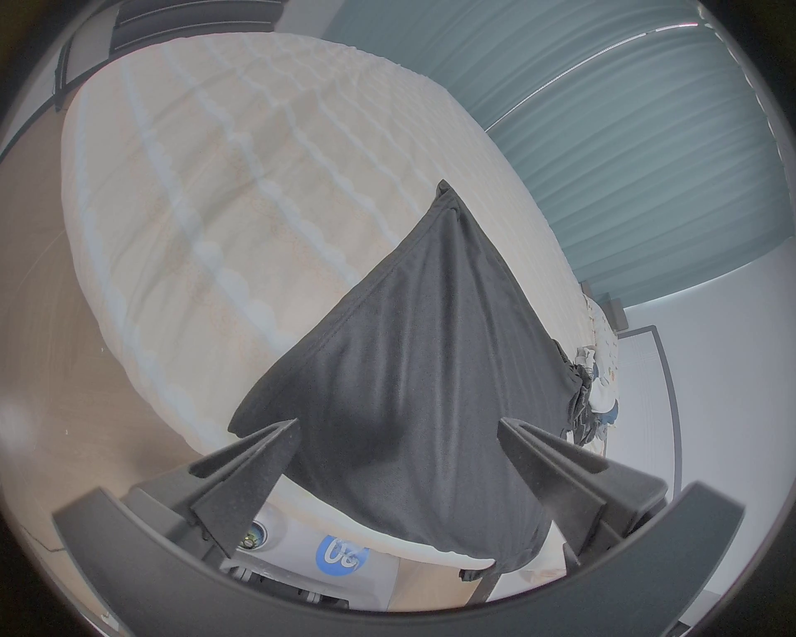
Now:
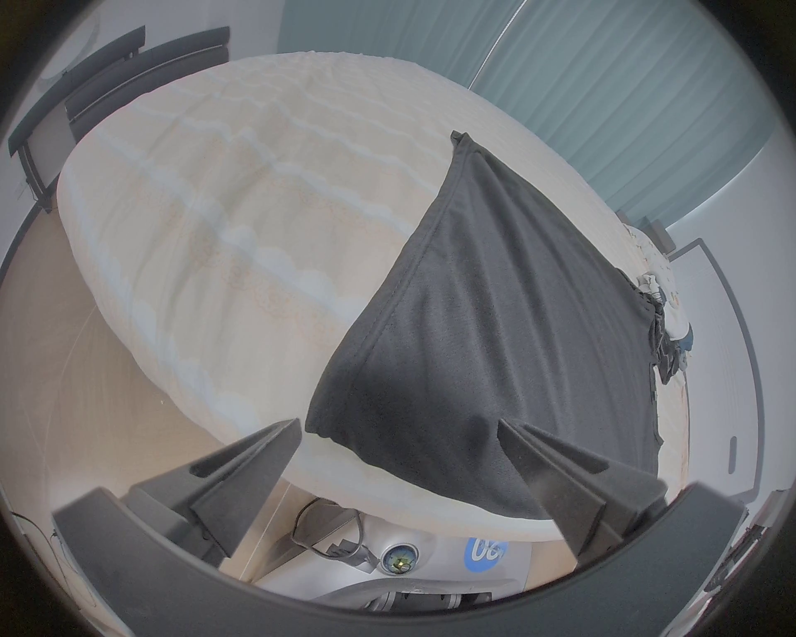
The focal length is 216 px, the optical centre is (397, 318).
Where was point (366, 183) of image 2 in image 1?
[334, 224]
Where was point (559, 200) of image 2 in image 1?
[520, 266]
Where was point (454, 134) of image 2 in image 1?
[441, 184]
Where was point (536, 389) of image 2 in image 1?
[423, 437]
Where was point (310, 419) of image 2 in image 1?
[233, 422]
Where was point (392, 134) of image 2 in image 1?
[381, 172]
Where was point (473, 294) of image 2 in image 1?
[389, 350]
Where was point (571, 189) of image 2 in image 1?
[539, 256]
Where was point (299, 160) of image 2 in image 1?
[283, 182]
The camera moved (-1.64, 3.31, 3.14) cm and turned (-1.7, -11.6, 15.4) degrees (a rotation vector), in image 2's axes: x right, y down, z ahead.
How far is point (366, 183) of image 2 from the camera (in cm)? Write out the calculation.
In image 1: (334, 224)
Lens distortion: too large to triangulate
Depth by eye ≈ 16.1 cm
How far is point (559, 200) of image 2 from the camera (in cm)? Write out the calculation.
In image 1: (520, 266)
Lens distortion: too large to triangulate
Depth by eye ≈ 35.5 cm
